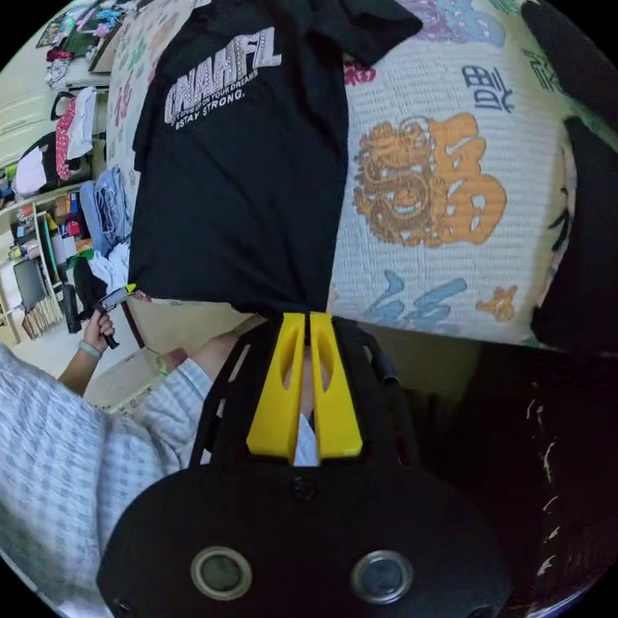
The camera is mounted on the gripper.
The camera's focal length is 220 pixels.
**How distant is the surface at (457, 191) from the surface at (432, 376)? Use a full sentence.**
The distance from the surface at (432, 376) to the surface at (457, 191) is 0.838 m.

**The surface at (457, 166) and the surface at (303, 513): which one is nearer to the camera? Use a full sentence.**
Between the surface at (457, 166) and the surface at (303, 513), the one closer to the camera is the surface at (303, 513).

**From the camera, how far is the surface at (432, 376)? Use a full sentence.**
The depth of the surface at (432, 376) is 0.835 m.

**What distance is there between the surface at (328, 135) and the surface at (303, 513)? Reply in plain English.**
Straight-line distance, the surface at (328, 135) to the surface at (303, 513): 0.334 m.

